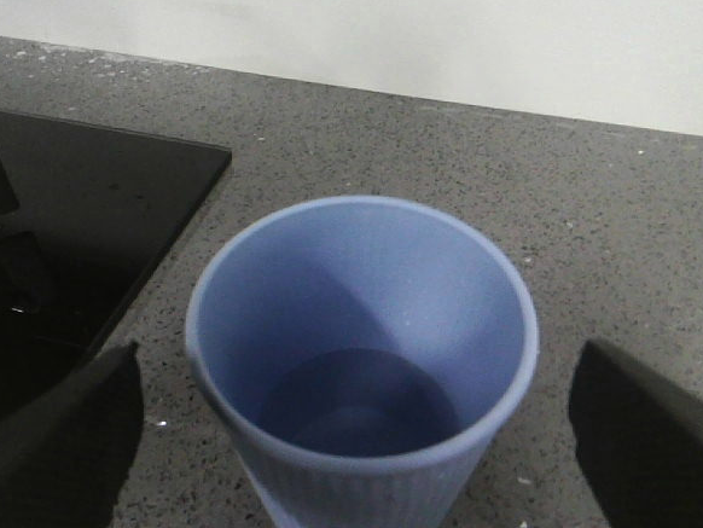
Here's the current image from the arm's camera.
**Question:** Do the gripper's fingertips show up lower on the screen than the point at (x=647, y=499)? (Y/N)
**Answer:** N.

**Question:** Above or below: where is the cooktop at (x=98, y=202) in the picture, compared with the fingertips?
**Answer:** Above.

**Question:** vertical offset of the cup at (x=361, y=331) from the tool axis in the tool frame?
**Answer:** Down 3.7 cm.

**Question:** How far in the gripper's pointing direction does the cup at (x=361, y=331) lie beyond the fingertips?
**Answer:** Around 8.3 cm.

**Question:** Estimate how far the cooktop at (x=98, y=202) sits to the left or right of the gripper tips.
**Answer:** Left 14.4 cm.

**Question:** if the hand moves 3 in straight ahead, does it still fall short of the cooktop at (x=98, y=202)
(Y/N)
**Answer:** Y.

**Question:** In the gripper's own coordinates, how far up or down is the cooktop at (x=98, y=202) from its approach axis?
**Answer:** Down 3.2 cm.

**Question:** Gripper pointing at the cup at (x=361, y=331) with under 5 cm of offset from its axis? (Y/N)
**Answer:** Y.

